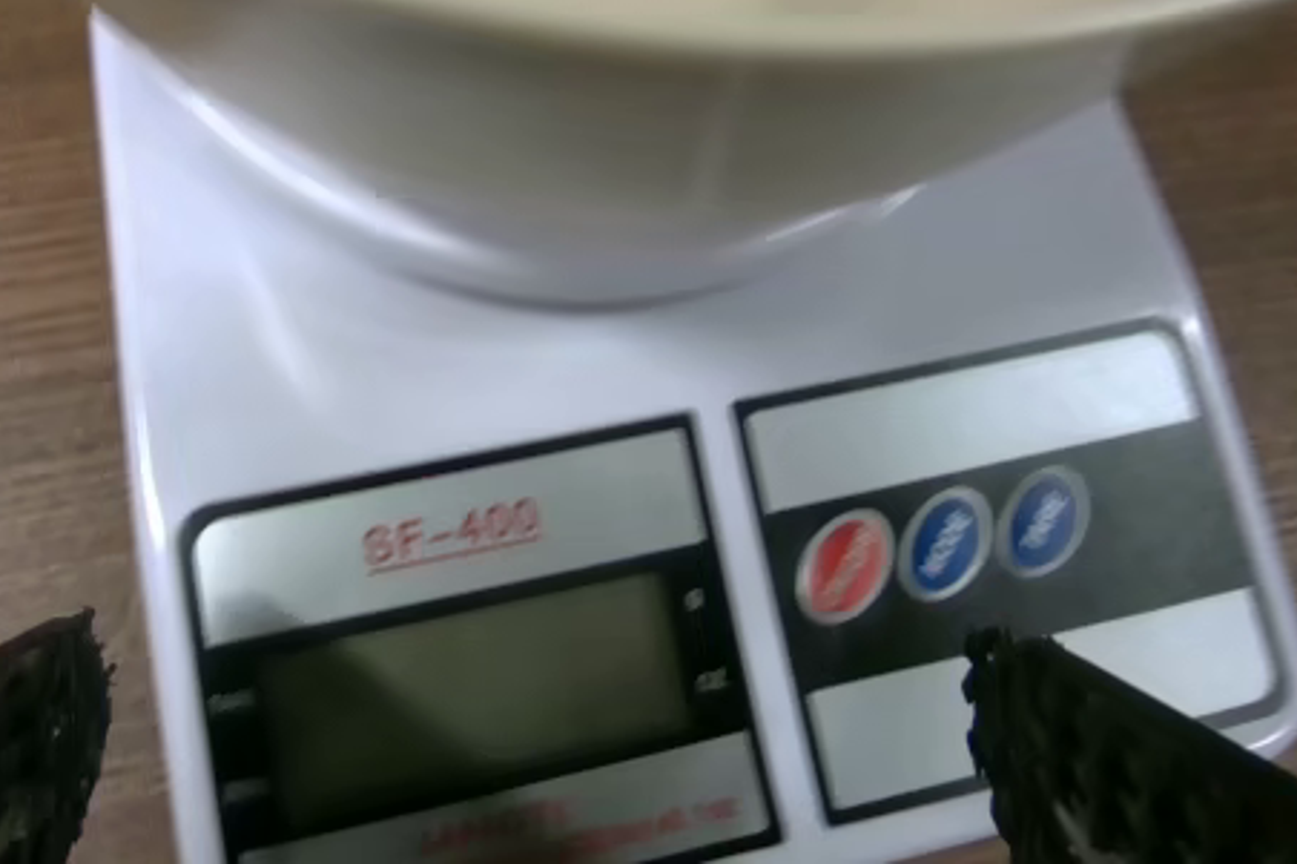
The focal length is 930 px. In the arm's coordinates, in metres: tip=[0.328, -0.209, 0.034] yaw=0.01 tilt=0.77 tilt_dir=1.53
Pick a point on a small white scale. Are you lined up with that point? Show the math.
Small white scale: pixel (581, 558)
Spot straight below the gripper: (543, 674)
Gap right in the picture: about 0.005 m
Gap up in the picture: about 0.014 m
Picture right, in the arm's axes = (cos(yaw), sin(yaw)) = (cos(0.01), sin(0.01)) = (1.000, 0.010)
Picture up, in the arm's axes = (-sin(yaw), cos(yaw)) = (-0.010, 1.000)
Move = gap right * picture right + gap up * picture up = 0.005 * (1.000, 0.010) + 0.014 * (-0.010, 1.000) = (0.005, 0.014) m
Goal = tip + move = (0.328, -0.209) + (0.005, 0.014) = (0.333, -0.195) m
Distance to move = sqrt(0.005^2 + 0.014^2) = 0.015 m
Lined up (within 0.02 m)? 0.015 < 0.02, so yes
